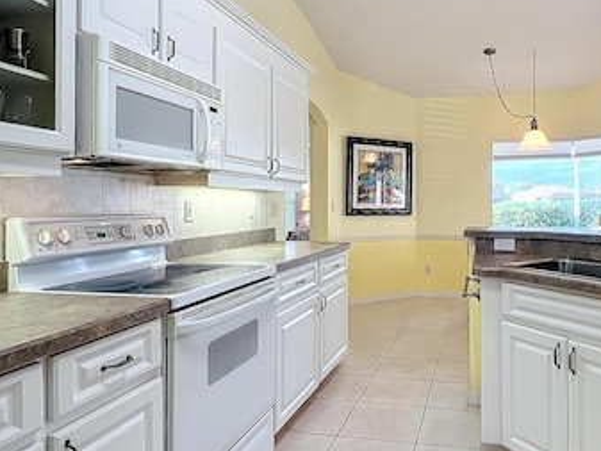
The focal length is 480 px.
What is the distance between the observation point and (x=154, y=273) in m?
2.37

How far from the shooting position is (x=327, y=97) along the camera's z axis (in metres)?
5.19

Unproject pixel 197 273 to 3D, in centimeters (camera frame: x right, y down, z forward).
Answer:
(-42, 21, 226)

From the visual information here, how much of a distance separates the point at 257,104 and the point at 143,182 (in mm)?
817

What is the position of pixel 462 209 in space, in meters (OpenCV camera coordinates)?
(2.14, -0.21, 5.99)

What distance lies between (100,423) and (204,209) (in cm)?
177

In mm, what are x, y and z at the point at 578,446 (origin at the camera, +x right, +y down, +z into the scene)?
(1086, 865, 1724)

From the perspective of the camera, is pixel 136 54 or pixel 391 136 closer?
pixel 136 54

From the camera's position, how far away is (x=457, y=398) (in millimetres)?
2945

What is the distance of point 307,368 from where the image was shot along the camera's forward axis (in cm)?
284

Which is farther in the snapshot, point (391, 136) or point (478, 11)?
point (391, 136)

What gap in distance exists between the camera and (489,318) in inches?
85.6

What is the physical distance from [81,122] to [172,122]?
41 cm

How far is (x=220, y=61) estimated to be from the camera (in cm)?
258

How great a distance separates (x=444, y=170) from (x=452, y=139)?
0.41 meters

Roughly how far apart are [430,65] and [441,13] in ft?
3.37

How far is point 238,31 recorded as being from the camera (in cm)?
275

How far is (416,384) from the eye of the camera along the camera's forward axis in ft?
10.7

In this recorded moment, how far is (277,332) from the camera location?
8.18ft

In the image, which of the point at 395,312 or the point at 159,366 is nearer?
the point at 159,366

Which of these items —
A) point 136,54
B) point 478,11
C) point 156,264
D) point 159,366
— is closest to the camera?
point 159,366

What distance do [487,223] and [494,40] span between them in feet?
7.73

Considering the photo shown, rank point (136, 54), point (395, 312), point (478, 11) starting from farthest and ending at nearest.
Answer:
point (395, 312), point (478, 11), point (136, 54)
